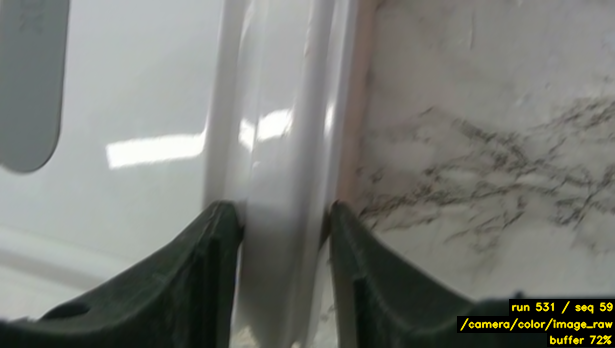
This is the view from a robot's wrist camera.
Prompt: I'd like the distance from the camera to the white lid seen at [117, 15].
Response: approx. 15.7 centimetres

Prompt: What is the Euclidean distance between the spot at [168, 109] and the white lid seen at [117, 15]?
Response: approx. 3.6 centimetres

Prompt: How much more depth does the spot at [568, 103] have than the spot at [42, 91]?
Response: approx. 7.8 centimetres

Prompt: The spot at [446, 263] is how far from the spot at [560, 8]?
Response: approx. 14.2 centimetres

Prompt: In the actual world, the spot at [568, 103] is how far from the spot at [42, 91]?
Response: approx. 23.4 centimetres

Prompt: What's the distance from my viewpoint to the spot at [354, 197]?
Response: approx. 29.3 centimetres

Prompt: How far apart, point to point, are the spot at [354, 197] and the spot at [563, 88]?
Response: approx. 12.2 centimetres

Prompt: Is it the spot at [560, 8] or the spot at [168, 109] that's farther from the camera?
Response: the spot at [560, 8]

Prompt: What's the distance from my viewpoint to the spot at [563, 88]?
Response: approx. 25.0 centimetres

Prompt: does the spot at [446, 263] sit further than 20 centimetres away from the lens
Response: yes

